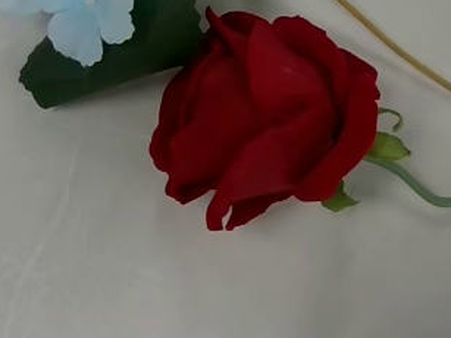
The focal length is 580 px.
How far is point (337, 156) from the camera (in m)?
0.195
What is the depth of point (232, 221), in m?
0.223
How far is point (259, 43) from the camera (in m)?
0.198
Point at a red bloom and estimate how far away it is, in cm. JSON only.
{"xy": [256, 116], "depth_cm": 18.9}
